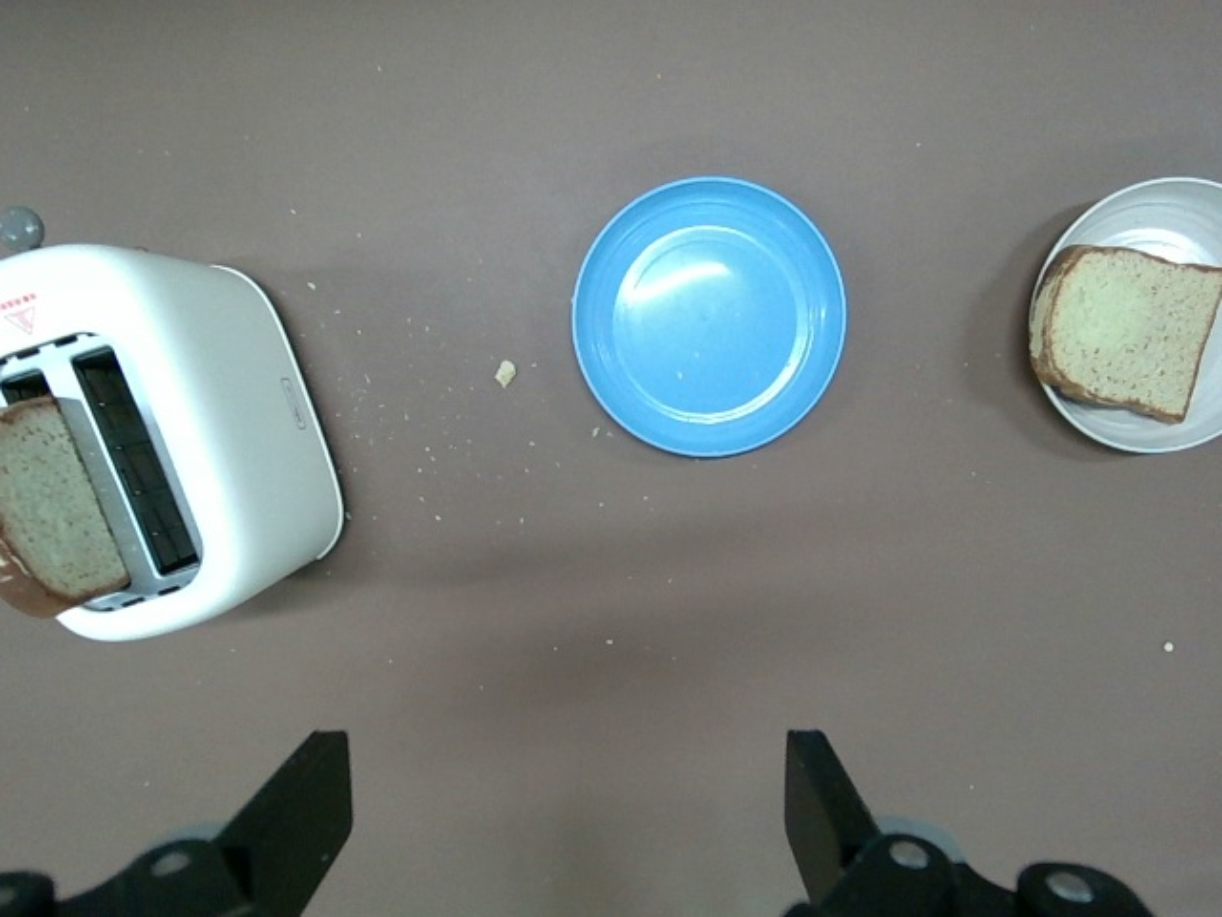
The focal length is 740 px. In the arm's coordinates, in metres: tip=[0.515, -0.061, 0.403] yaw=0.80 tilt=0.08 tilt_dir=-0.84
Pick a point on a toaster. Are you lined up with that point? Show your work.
Toaster: at (163, 354)
Where the gripper would land: (606, 461)
Offset right in the image ≈ -0.238 m
Offset up in the image ≈ 0.087 m
Image right, in the arm's axes = (cos(yaw), sin(yaw)) = (cos(0.80), sin(0.80)) = (0.697, 0.717)
Image up, in the arm's axes = (-sin(yaw), cos(yaw)) = (-0.717, 0.697)
Move = offset right × image right + offset up × image up = -0.238 × (0.697, 0.717) + 0.087 × (-0.717, 0.697) = (-0.228, -0.110) m
Target = tip + move = (0.515, -0.061) + (-0.228, -0.110) = (0.287, -0.171) m
Length of the move = √((-0.228)² + (-0.110)²) = 0.253 m
Lined up (within 0.02 m)? 0.253 ≥ 0.02, so no
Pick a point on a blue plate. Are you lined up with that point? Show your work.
Blue plate: at (711, 319)
Where the gripper would land: (606, 461)
Offset right in the image ≈ 0.079 m
Offset up in the image ≈ 0.105 m
Image right, in the arm's axes = (cos(yaw), sin(yaw)) = (cos(0.80), sin(0.80)) = (0.697, 0.717)
Image up, in the arm's axes = (-sin(yaw), cos(yaw)) = (-0.717, 0.697)
Move = offset right × image right + offset up × image up = 0.079 × (0.697, 0.717) + 0.105 × (-0.717, 0.697) = (-0.020, 0.130) m
Target = tip + move = (0.515, -0.061) + (-0.020, 0.130) = (0.495, 0.069) m
Length of the move = √((-0.020)² + 0.130²) = 0.132 m
Lined up (within 0.02 m)? 0.132 ≥ 0.02, so no
